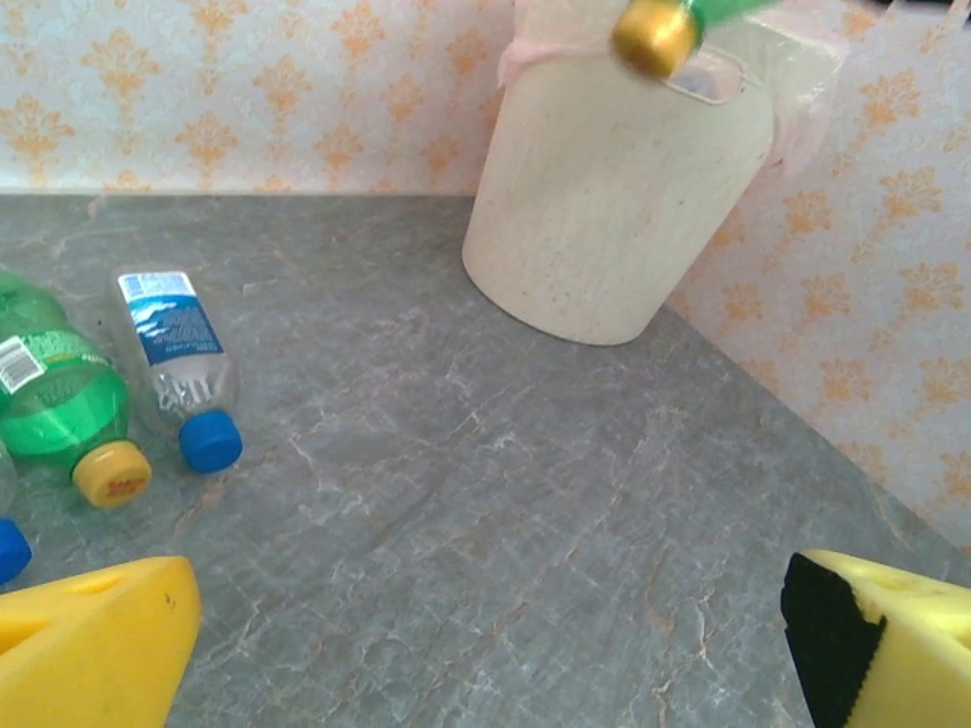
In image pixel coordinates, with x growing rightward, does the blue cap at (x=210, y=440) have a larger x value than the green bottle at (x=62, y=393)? yes
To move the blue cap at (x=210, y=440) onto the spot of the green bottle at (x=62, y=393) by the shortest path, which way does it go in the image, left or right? left
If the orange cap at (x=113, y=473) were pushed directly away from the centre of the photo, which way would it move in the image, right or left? left
